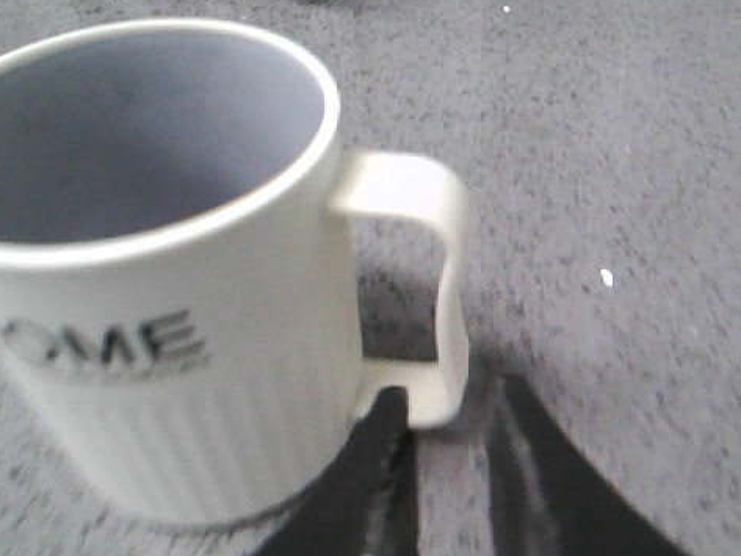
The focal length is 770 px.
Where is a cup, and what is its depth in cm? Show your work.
Position in the image: (180, 115)
Endpoints: (205, 21), (205, 523)
Span in the image = 523 − 21 = 502 px
Real span ≈ 11.0 cm
Distance = focal length × real span / span in the image = 770 × 11.0 / 502 = 16.9 cm
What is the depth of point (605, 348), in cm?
21.8
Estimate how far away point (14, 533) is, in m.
0.180
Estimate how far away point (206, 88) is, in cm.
17.0
